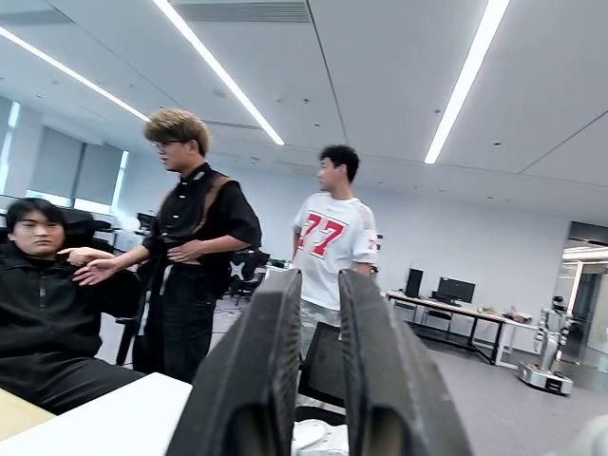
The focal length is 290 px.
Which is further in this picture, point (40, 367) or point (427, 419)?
point (40, 367)

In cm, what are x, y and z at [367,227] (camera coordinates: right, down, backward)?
(25.5, -11.4, -138.1)

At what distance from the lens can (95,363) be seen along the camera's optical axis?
1.06 meters

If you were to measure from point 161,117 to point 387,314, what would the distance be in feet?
4.46

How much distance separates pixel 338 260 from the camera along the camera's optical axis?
1380 millimetres

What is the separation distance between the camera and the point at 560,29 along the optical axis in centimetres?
176.7

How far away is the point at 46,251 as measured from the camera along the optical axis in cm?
111.3

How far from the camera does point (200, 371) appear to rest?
0.06m

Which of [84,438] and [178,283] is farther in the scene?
[178,283]

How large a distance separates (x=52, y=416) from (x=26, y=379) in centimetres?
61.4

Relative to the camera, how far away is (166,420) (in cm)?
58.2

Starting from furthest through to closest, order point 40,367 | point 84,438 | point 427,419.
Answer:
point 40,367 > point 84,438 > point 427,419

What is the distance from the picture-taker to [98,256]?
117.2 centimetres

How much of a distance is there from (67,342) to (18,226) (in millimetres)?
477

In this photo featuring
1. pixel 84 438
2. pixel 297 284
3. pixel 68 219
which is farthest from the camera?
pixel 68 219

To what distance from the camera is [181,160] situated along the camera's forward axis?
120.8 centimetres

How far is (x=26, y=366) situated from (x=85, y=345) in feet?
0.59

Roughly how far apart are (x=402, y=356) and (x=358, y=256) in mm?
1314

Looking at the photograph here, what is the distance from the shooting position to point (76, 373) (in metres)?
0.99

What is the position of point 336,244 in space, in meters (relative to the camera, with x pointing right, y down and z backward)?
(0.109, -0.031, -1.375)

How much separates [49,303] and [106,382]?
373 millimetres

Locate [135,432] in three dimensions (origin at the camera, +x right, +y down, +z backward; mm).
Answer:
(-328, 332, -527)

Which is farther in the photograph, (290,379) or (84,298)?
(84,298)
